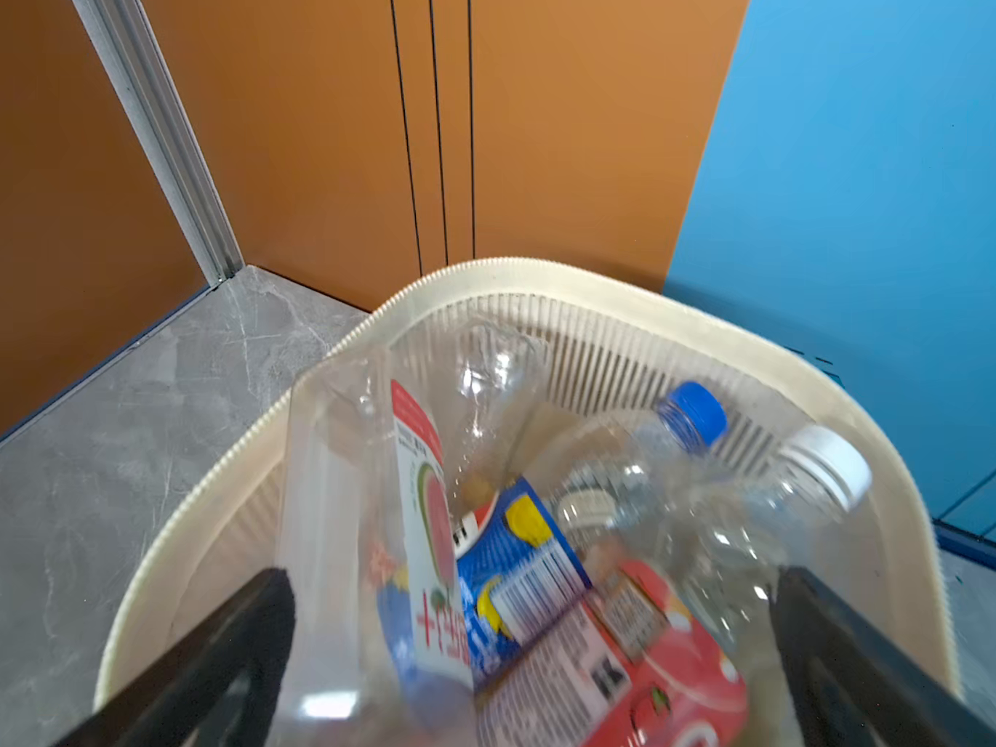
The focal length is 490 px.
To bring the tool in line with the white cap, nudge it right.
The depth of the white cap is 20.5 cm.
